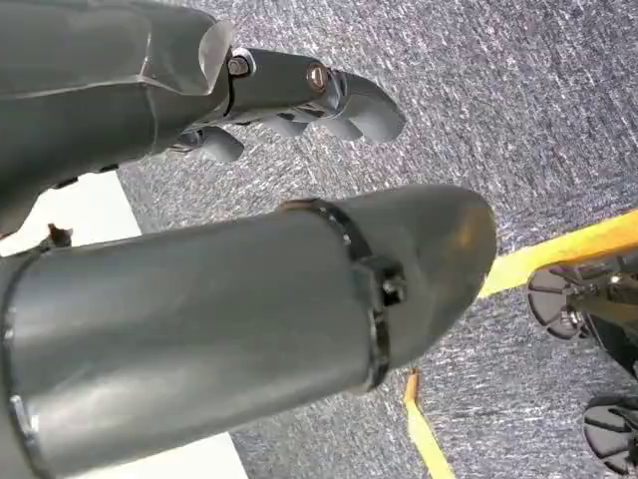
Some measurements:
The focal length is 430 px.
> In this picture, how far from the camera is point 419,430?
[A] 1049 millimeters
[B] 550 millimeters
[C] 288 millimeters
A
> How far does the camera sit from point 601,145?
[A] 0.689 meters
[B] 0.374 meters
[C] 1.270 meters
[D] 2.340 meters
A
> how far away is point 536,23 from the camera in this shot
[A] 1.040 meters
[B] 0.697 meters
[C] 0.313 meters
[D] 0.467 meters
B
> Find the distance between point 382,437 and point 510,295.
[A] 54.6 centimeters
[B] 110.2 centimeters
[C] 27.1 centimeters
A
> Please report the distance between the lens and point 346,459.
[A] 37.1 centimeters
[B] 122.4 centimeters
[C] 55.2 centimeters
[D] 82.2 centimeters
B
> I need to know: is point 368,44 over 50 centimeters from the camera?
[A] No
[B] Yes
B
